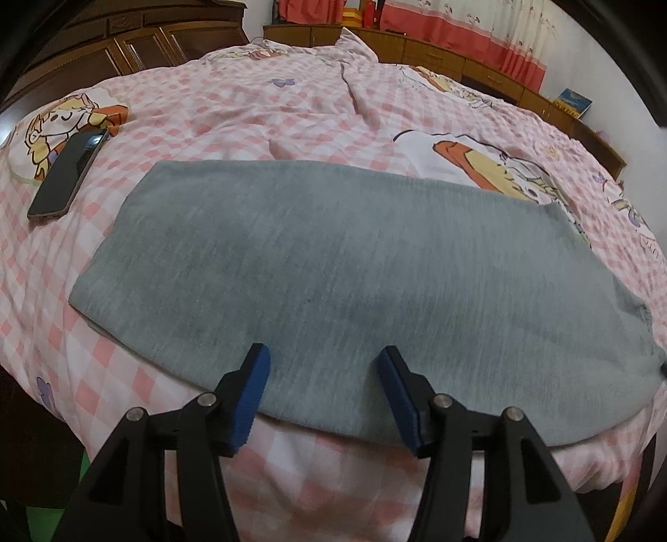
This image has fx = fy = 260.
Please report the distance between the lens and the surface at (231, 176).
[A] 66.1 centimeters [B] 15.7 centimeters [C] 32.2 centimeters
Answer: [B]
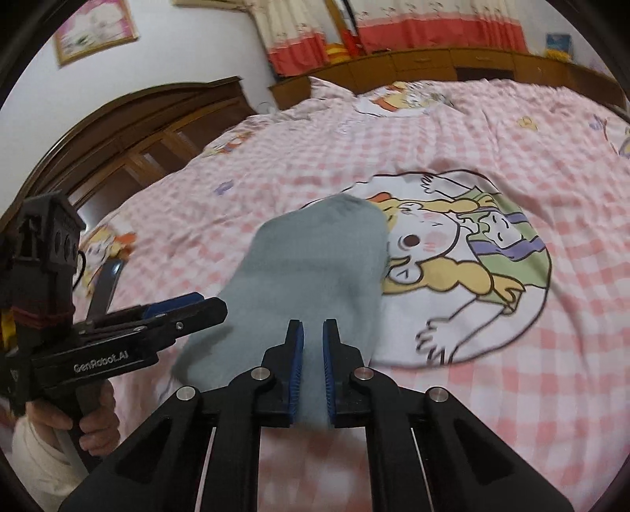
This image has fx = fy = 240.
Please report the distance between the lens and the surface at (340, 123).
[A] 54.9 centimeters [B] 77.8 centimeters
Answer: [A]
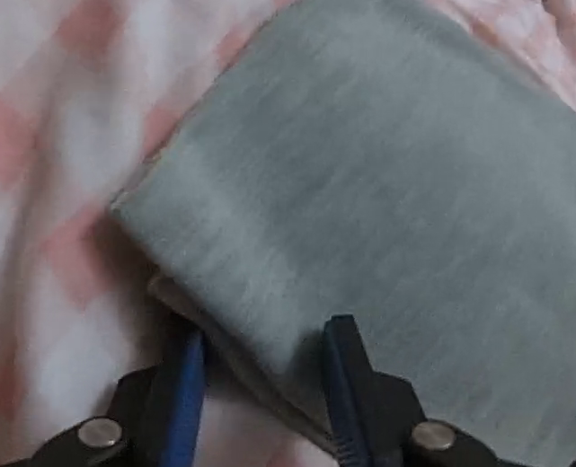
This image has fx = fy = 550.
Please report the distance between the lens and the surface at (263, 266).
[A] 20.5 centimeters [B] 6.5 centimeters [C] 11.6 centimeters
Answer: [C]
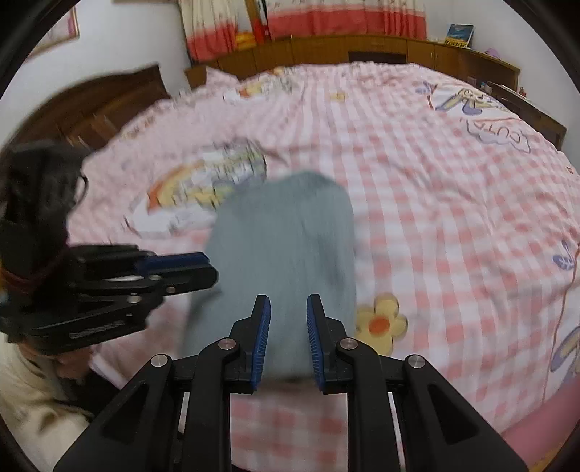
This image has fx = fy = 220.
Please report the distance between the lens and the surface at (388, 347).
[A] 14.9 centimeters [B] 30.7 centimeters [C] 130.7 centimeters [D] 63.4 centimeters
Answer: [A]
